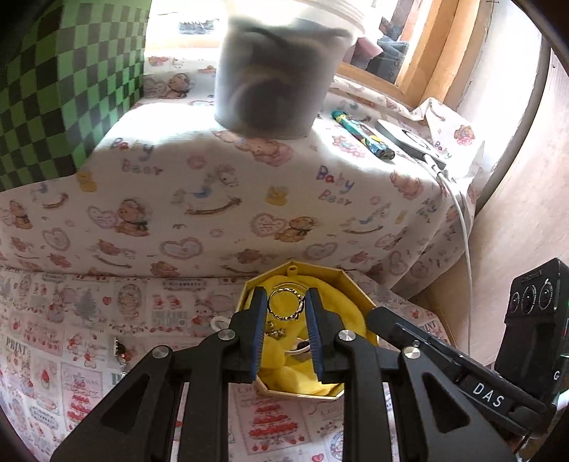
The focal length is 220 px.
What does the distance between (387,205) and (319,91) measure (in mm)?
108

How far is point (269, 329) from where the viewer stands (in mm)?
171

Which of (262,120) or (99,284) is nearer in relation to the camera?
(262,120)

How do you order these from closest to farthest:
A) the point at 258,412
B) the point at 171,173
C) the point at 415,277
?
the point at 171,173
the point at 258,412
the point at 415,277

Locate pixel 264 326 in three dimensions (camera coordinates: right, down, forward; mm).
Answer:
(-9, 41, 94)

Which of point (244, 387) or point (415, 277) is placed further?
point (415, 277)

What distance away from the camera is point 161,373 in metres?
0.054

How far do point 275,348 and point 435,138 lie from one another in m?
0.319

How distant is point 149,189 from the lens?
118 millimetres

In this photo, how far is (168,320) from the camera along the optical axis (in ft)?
0.556

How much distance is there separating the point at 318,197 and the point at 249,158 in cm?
5.6

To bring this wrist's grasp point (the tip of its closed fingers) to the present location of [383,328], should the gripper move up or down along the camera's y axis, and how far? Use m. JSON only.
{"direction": "down", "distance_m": 0.024}

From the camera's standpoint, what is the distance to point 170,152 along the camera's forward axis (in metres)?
0.105

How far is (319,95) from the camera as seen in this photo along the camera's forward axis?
121mm

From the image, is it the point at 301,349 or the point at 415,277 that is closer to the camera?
the point at 301,349

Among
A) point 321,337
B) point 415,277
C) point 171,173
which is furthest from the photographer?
point 415,277

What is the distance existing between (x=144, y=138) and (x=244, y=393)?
199mm

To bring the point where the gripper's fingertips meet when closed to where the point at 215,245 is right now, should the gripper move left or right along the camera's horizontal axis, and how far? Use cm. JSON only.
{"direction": "left", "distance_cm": 5.6}

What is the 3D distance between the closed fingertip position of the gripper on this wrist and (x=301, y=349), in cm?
7.1

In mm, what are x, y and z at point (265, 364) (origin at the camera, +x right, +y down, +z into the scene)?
(-12, 86, 130)

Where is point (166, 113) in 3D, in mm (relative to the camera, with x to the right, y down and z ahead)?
(-84, -90, 123)

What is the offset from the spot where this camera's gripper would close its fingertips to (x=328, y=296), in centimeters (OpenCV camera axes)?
(4.2, 2.1, 6.6)

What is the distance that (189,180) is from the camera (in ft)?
0.400

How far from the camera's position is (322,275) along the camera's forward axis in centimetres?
20.5

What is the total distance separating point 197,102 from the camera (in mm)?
150

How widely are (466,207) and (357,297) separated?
0.585ft

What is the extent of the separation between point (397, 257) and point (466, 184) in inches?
5.22
